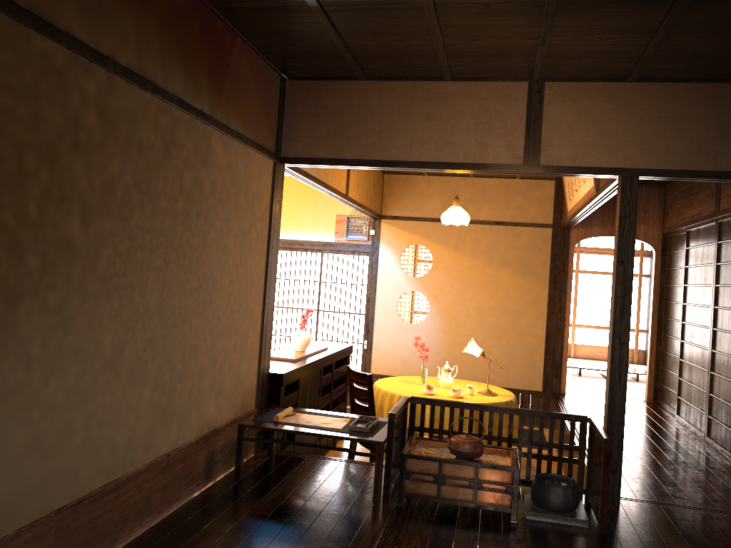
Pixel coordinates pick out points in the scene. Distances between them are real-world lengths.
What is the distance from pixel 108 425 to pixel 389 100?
2703 mm

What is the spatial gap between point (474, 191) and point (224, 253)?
16.1ft

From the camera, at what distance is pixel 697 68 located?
3691 mm

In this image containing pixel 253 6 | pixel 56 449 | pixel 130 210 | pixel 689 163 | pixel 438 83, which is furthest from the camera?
pixel 438 83

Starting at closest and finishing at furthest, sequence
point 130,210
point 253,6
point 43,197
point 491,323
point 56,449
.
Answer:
point 43,197
point 56,449
point 130,210
point 253,6
point 491,323

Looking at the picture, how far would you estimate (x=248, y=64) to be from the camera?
383cm

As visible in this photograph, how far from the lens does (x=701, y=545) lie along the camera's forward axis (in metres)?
3.27

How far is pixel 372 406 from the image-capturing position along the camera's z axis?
4.82 metres

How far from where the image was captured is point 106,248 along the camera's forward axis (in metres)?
2.56

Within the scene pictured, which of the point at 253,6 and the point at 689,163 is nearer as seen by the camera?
the point at 253,6

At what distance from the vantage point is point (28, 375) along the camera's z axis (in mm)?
2176

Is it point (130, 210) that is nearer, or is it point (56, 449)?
point (56, 449)

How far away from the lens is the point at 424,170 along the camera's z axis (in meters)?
4.26

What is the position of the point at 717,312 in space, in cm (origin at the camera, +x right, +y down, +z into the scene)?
(309, 50, 554)

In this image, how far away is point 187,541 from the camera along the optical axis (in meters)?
2.89

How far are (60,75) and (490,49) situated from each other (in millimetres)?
2328

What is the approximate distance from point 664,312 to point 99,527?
21.9 feet

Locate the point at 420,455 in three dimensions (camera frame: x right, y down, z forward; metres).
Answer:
(0.30, 1.10, 3.48)

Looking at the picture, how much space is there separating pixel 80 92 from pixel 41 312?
2.68ft

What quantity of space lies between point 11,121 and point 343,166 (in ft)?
8.28

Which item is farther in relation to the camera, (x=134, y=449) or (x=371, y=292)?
(x=371, y=292)

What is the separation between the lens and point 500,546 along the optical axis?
3078mm

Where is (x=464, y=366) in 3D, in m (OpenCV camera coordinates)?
(1.24, 1.39, 7.93)
